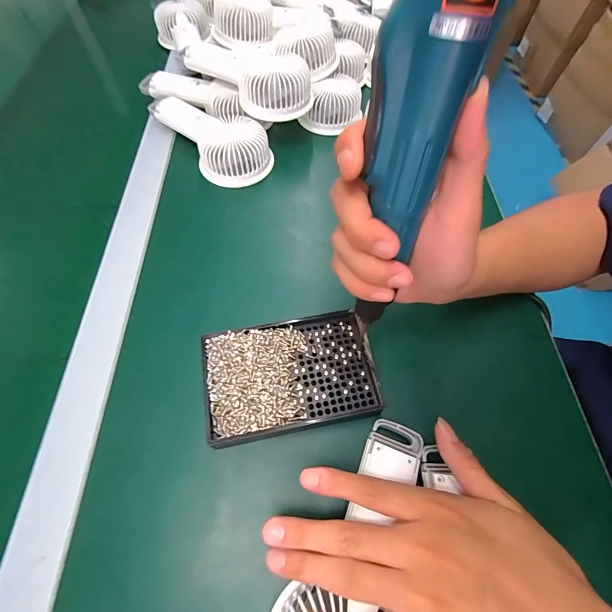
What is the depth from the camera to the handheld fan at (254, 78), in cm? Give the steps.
Edges: (185, 66), (311, 82)
Real span across the line of sight ≈ 15.8 cm
Span in the image = sqrt((311 - 185)^2 + (82 - 66)^2) = 127 px
Focal length ≈ 330 px
Depth = focal length * real span / span in the image = 330 * 15.8 / 127 = 41.1 cm
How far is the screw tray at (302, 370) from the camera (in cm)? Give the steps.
Edges: (204, 393), (372, 358)
Real span across the line of sight ≈ 14.1 cm
Span in the image = sqrt((372 - 204)^2 + (393 - 358)^2) = 172 px
Depth = focal length * real span / span in the image = 330 * 14.1 / 172 = 27.1 cm
